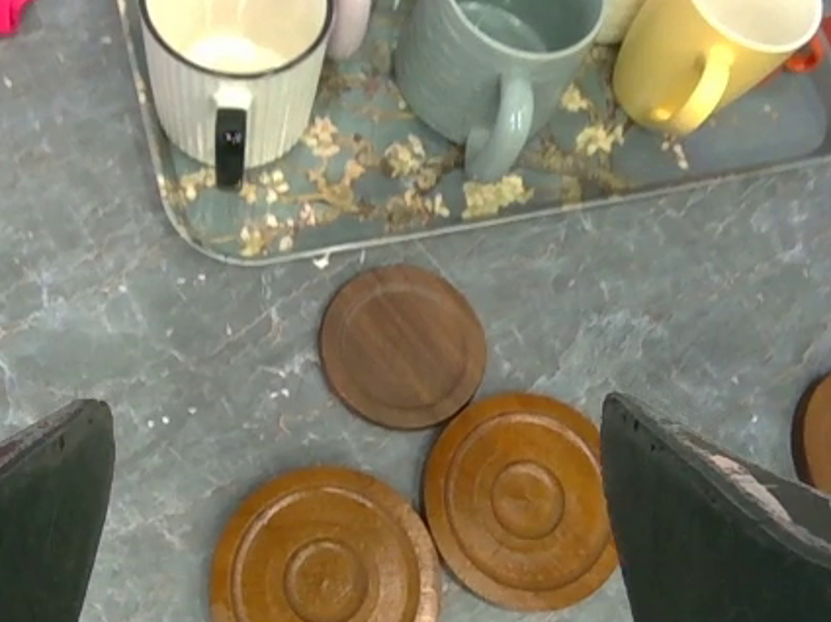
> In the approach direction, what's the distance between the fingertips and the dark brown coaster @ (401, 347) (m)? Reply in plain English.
Projected onto the approach axis, the distance from the fingertips to the dark brown coaster comes to 0.187 m.
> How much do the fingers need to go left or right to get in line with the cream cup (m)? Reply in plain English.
Measured sideways from the fingers, the position of the cream cup is 0.062 m to the left.
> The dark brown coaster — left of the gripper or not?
nope
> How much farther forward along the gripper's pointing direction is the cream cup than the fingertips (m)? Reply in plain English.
The gripper's remaining advance to be level with the cream cup is 0.305 m.
